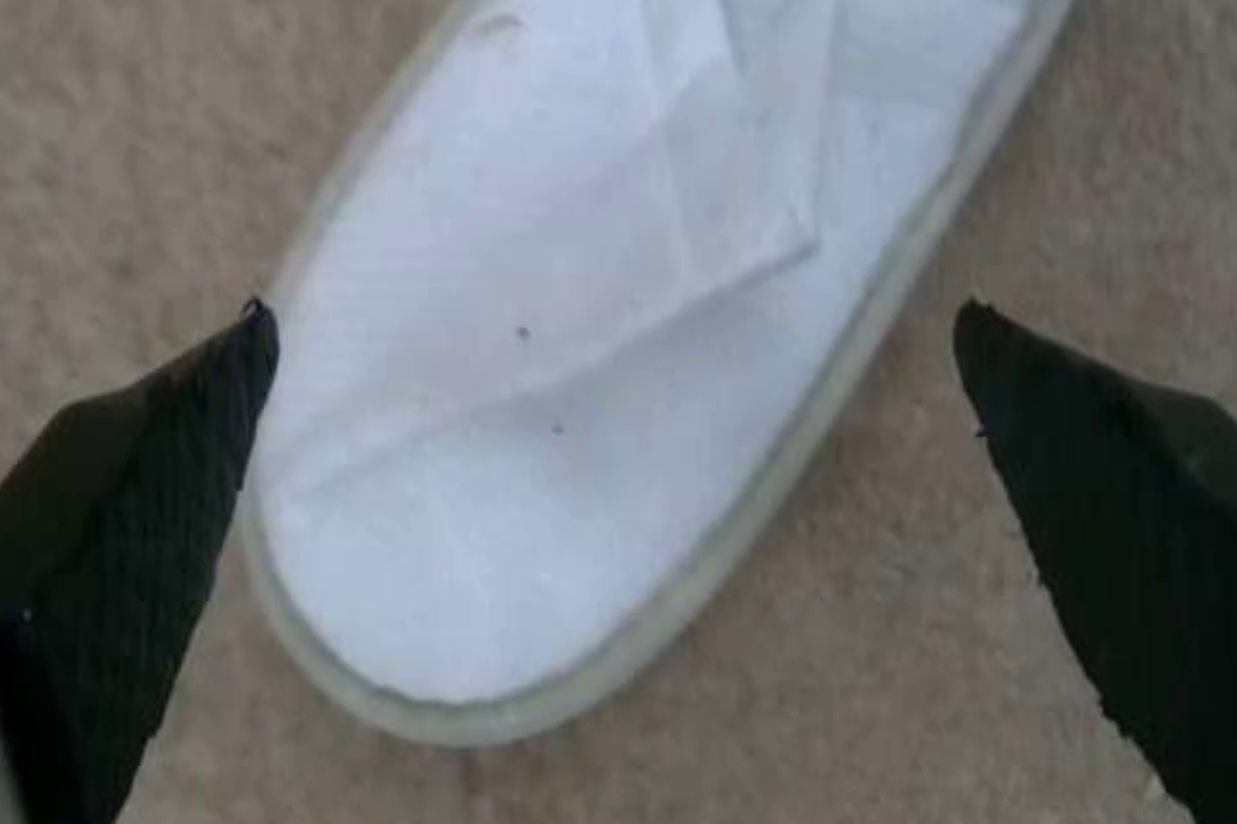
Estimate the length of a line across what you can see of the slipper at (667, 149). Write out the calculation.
Physical span ≈ 10.5 cm
Endpoints: (441, 19), (910, 289)
Span in the image = √((910 - 441)² + (289 - 19)²) = 541 px
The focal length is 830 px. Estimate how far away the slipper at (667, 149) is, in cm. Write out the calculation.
Distance = focal length × physical span / span in the image = 830 × 10.5 / 541 = 16.1 cm
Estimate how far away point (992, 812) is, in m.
0.165
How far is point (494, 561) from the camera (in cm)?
17.7
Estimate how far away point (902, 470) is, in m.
0.169
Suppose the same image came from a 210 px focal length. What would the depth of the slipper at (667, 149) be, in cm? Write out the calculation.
Distance = focal length × physical span / span in the image = 210 × 10.5 / 541 = 4.1 cm
